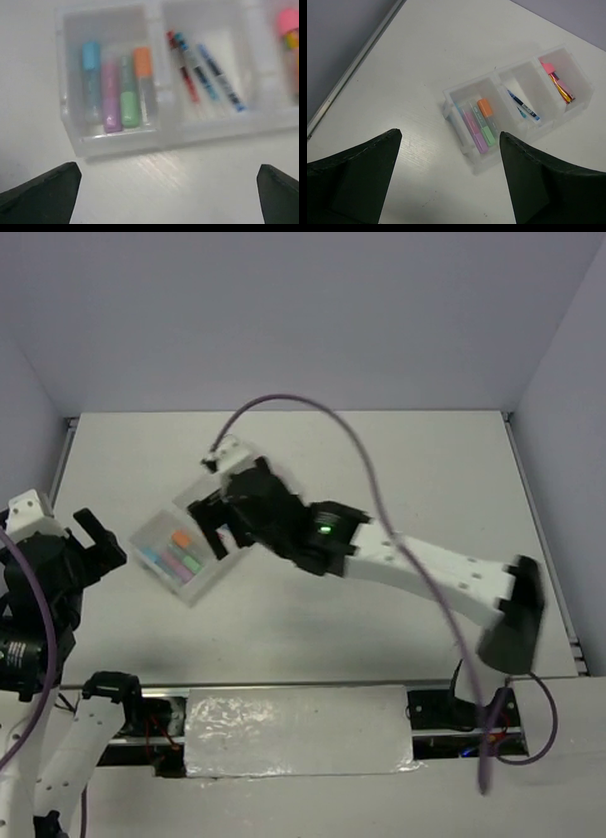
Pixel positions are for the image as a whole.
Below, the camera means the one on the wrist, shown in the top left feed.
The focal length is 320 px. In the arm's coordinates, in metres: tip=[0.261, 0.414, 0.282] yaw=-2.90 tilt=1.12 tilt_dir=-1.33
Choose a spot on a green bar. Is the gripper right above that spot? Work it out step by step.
Green bar: pixel (129, 102)
Where the gripper would land: (178, 196)
Offset right in the picture ≈ -0.066 m
Offset up in the picture ≈ 0.123 m
Picture right, in the arm's axes = (cos(yaw), sin(yaw)) = (cos(-2.90), sin(-2.90)) = (-0.971, -0.239)
Picture up, in the arm's axes = (-sin(yaw), cos(yaw)) = (0.239, -0.971)
Move = offset right × picture right + offset up × picture up = -0.066 × (-0.971, -0.239) + 0.123 × (0.239, -0.971) = (0.093, -0.104) m
New position = tip + move = (0.261, 0.414) + (0.093, -0.104) = (0.354, 0.310) m
Length of the move = √(0.093² + (-0.104)²) = 0.140 m
Lined up (within 0.02 m)? 0.140 ≥ 0.02, so no
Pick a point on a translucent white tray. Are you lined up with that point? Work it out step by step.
Translucent white tray: pixel (155, 138)
Where the gripper would land: (178, 196)
Offset right in the picture ≈ -0.027 m
Offset up in the picture ≈ 0.069 m
Picture right, in the arm's axes = (cos(yaw), sin(yaw)) = (cos(-2.90), sin(-2.90)) = (-0.971, -0.239)
Picture up, in the arm's axes = (-sin(yaw), cos(yaw)) = (0.239, -0.971)
Move = offset right × picture right + offset up × picture up = -0.027 × (-0.971, -0.239) + 0.069 × (0.239, -0.971) = (0.043, -0.061) m
New position = tip + move = (0.261, 0.414) + (0.043, -0.061) = (0.304, 0.353) m
Length of the move = √(0.043² + (-0.061)²) = 0.075 m
Lined up (within 0.02 m)? 0.075 ≥ 0.02, so no
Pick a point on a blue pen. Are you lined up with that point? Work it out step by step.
Blue pen: pixel (224, 86)
Where the gripper would land: (178, 196)
Offset right in the picture ≈ 0.063 m
Offset up in the picture ≈ 0.149 m
Picture right, in the arm's axes = (cos(yaw), sin(yaw)) = (cos(-2.90), sin(-2.90)) = (-0.971, -0.239)
Picture up, in the arm's axes = (-sin(yaw), cos(yaw)) = (0.239, -0.971)
Move = offset right × picture right + offset up × picture up = 0.063 × (-0.971, -0.239) + 0.149 × (0.239, -0.971) = (-0.026, -0.160) m
New position = tip + move = (0.261, 0.414) + (-0.026, -0.160) = (0.235, 0.254) m
Length of the move = √((-0.026)² + (-0.160)²) = 0.162 m
Lined up (within 0.02 m)? 0.162 ≥ 0.02, so no
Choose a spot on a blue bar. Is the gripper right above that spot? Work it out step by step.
Blue bar: pixel (91, 78)
Where the gripper would land: (178, 196)
Offset right in the picture ≈ -0.121 m
Offset up in the picture ≈ 0.161 m
Picture right, in the arm's axes = (cos(yaw), sin(yaw)) = (cos(-2.90), sin(-2.90)) = (-0.971, -0.239)
Picture up, in the arm's axes = (-sin(yaw), cos(yaw)) = (0.239, -0.971)
Move = offset right × picture right + offset up × picture up = -0.121 × (-0.971, -0.239) + 0.161 × (0.239, -0.971) = (0.156, -0.127) m
New position = tip + move = (0.261, 0.414) + (0.156, -0.127) = (0.417, 0.287) m
Length of the move = √(0.156² + (-0.127)²) = 0.201 m
Lined up (within 0.02 m)? 0.201 ≥ 0.02, so no
